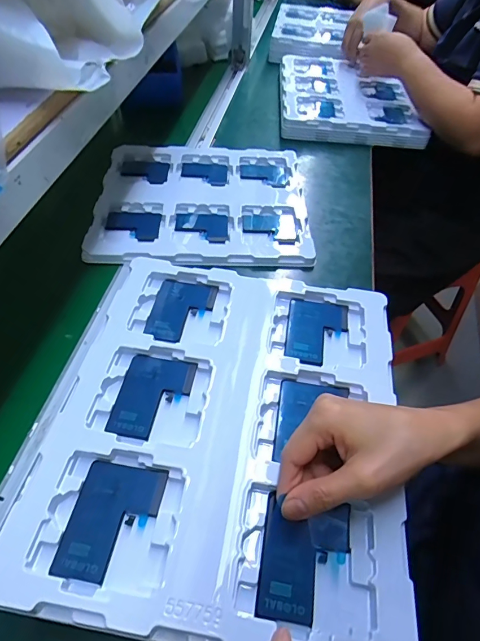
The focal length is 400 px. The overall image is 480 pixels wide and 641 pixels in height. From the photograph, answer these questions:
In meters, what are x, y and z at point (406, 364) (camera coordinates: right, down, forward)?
(0.516, 0.135, 1.236)

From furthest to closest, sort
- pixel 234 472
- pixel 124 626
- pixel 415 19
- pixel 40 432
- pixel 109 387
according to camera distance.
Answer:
1. pixel 415 19
2. pixel 40 432
3. pixel 109 387
4. pixel 234 472
5. pixel 124 626

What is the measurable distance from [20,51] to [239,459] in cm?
34.7

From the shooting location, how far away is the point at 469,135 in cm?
66.3

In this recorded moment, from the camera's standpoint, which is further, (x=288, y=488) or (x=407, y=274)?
(x=407, y=274)

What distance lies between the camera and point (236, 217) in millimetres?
586

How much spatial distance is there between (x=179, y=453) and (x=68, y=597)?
0.11m

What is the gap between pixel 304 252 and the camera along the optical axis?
54.6 centimetres

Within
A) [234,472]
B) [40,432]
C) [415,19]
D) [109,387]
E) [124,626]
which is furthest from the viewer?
[415,19]

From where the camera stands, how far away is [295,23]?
960mm

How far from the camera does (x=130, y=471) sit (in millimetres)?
312

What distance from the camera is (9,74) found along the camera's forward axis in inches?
12.06

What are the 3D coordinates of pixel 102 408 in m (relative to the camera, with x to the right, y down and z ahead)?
(-0.117, 0.075, 0.340)

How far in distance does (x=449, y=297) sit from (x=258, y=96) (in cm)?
78.4

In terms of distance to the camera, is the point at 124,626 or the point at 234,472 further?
the point at 234,472

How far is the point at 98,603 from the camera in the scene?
0.25 m

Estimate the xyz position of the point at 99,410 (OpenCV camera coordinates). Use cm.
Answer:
(-11.9, 7.6, 33.8)

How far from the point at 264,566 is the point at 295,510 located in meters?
0.05

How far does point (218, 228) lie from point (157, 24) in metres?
0.26

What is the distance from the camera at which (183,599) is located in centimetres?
25.8

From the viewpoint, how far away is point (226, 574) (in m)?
0.27

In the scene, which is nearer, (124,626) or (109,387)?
(124,626)

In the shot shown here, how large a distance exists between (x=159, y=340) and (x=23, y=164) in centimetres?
18.3
